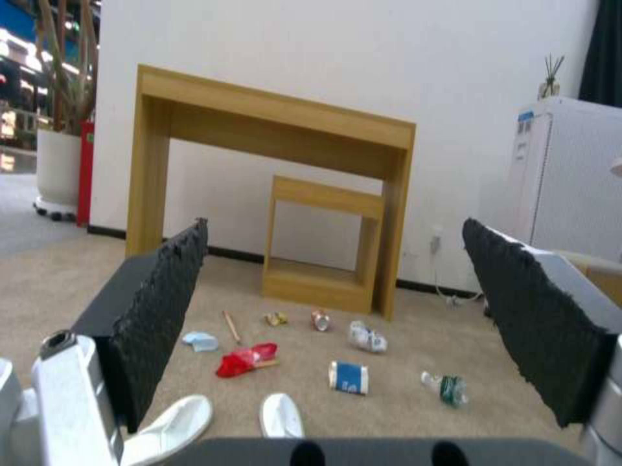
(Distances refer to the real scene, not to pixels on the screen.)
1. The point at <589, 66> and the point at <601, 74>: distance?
0.3 feet
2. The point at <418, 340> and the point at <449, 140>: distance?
4.0 feet
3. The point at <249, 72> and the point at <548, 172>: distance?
5.9 feet
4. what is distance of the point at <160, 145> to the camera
5.5 feet
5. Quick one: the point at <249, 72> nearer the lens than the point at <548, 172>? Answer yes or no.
no
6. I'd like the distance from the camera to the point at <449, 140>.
7.1 feet
